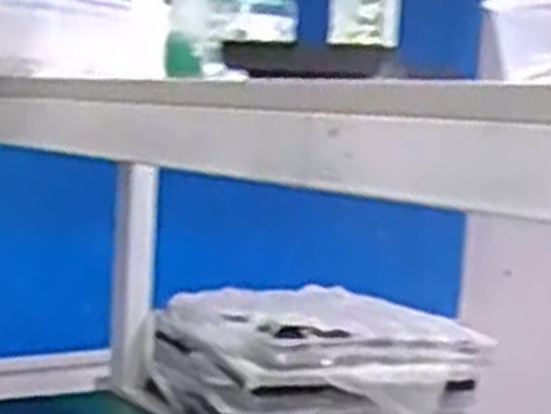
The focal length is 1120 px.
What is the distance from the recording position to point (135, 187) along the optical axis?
145.2 centimetres

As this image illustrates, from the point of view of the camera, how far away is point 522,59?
706 mm

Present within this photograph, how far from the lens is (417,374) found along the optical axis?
4.393 feet

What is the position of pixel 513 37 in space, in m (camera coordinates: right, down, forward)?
(0.147, -0.105, 0.707)

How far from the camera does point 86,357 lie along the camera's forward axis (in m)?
2.090

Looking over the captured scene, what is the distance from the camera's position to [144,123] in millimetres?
1410

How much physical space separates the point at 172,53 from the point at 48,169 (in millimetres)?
888

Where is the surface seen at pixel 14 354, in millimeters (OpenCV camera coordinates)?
(-470, 265, 2005)

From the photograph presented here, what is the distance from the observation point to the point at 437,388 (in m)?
1.360

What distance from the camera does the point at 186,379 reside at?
4.591 ft

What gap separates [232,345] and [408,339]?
0.214 meters

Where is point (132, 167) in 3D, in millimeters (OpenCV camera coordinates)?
(-185, -50, 1438)

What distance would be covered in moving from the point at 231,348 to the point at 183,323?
0.123 m

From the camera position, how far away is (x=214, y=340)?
1.377 meters

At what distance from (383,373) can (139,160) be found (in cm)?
39.9

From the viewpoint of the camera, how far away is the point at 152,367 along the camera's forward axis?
1.421 meters
